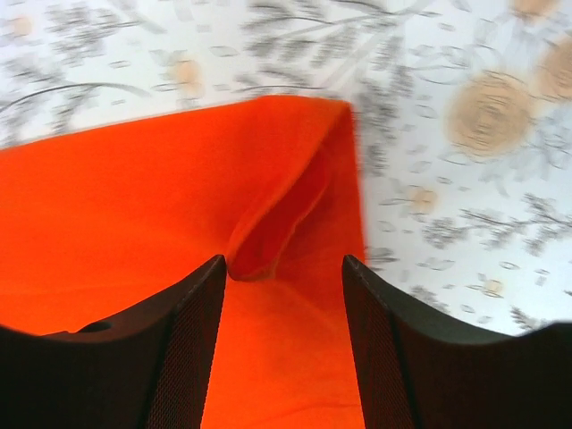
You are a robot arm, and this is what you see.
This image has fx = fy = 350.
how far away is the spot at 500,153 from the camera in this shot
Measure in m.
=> About 0.177 m.
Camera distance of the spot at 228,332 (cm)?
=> About 21.3 cm.
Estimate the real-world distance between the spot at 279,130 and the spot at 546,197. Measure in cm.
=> About 14.3 cm.
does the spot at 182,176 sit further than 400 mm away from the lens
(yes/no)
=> No.
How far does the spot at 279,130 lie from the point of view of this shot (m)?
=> About 0.183 m.
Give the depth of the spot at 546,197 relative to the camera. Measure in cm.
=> About 18.0 cm.
